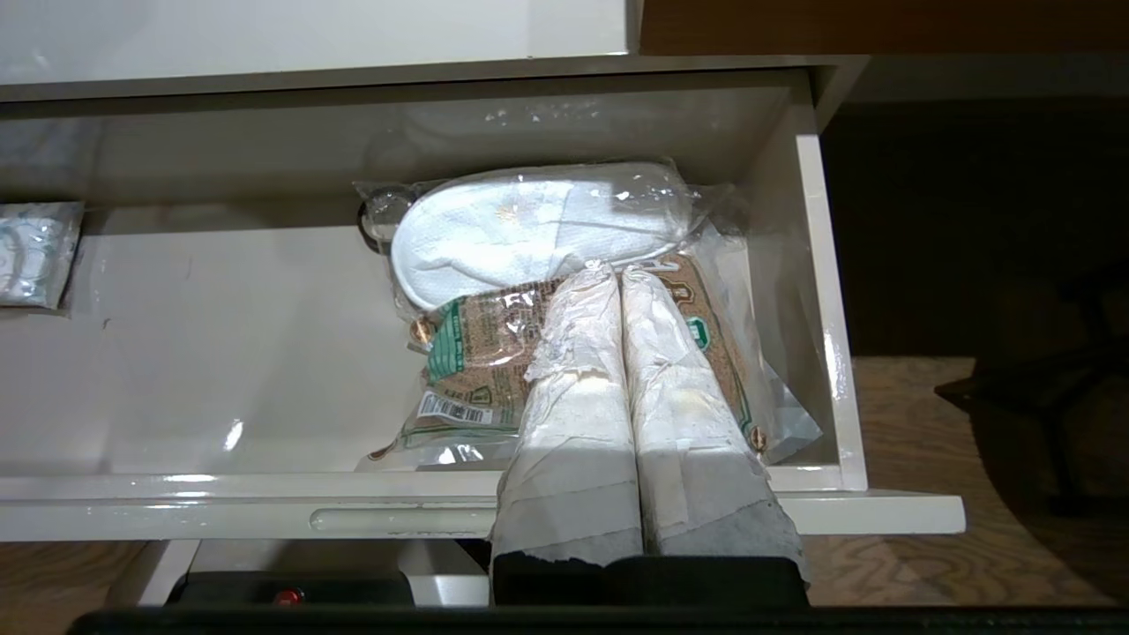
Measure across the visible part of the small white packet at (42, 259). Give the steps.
True span ≈ 10.5 cm
Edges: (42, 203), (42, 308)
Apparent span = 308 − 203 = 105 px
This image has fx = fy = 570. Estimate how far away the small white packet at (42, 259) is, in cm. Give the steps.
Depth = focal length × true span ÷ apparent span = 570 × 10.5 ÷ 105 = 57.0 cm
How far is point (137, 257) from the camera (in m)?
0.570
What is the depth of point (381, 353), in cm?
53.7
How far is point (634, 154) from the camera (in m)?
0.498
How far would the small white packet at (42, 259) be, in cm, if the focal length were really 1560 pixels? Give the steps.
Depth = focal length × true span ÷ apparent span = 1560 × 10.5 ÷ 105 = 156.0 cm
